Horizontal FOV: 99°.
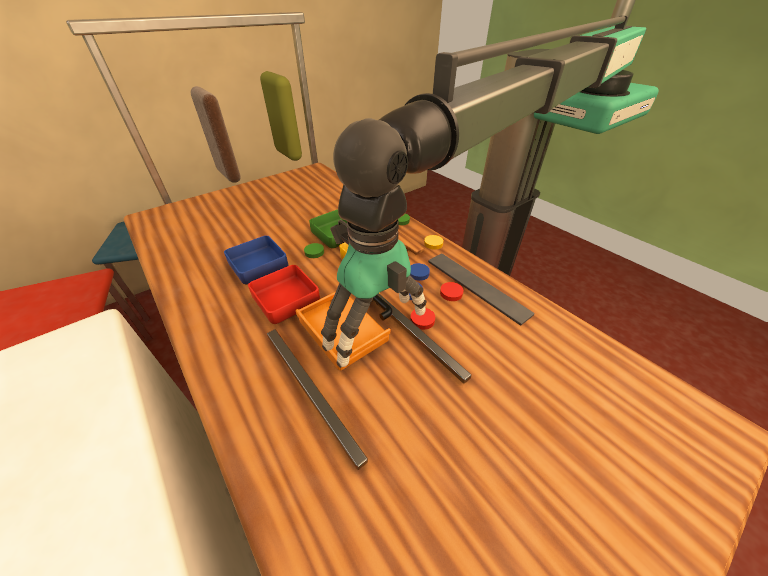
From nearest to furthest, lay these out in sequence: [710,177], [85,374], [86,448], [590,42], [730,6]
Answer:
[86,448], [85,374], [590,42], [730,6], [710,177]

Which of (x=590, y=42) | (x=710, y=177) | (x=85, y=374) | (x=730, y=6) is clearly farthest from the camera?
(x=710, y=177)

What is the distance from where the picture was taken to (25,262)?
65.60 inches

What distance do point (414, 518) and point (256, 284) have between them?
0.551m

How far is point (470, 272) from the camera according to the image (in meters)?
0.811

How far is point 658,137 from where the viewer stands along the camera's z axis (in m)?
2.192

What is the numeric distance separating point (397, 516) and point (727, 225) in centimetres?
283.3

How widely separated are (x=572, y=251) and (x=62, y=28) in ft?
9.891

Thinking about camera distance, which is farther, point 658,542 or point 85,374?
point 85,374

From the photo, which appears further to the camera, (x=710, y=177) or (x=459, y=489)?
(x=710, y=177)

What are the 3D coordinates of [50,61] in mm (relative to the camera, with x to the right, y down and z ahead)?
(-1394, -947, 1375)

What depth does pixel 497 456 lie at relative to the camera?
49.9 cm

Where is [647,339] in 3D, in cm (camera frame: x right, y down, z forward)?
(144.9, 28.3, 180.8)

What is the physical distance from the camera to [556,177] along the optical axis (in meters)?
2.830

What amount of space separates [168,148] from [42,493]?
5.977ft

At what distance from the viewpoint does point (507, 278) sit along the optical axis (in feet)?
2.647

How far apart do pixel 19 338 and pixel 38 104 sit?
3.304 ft

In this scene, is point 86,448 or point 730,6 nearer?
point 86,448

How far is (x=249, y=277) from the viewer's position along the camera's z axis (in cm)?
77.7

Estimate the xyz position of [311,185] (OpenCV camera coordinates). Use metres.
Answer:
(-0.263, -0.372, 1.192)

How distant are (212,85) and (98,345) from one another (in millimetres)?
1665

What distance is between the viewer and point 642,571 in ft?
1.312

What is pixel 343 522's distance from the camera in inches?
17.21
